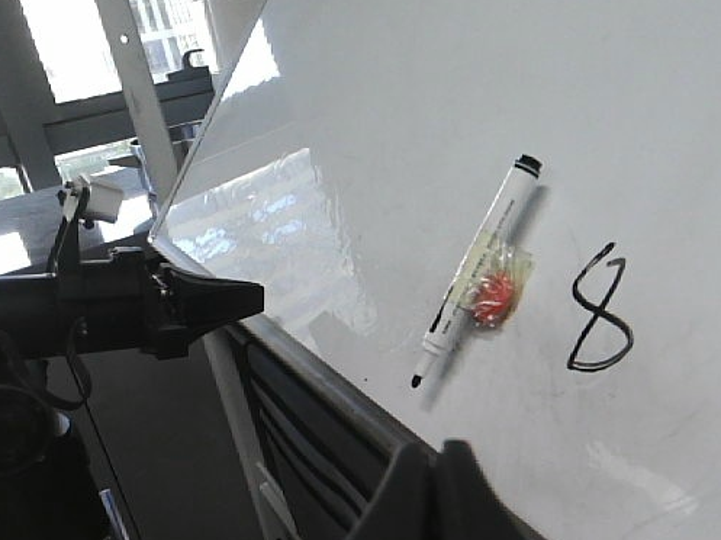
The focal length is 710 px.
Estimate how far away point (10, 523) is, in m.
0.490
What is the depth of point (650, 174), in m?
0.336
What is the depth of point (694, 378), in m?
0.285
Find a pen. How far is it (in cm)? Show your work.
Position in the image: (520, 182)
Edge pixels: (415, 386), (531, 159)
Size in pixels = √((531 - 415)² + (386 - 159)²) = 255 px
Real size ≈ 14.8 cm
Depth = focal length × real size / size in pixels = 710 × 14.8 / 255 = 41.2 cm
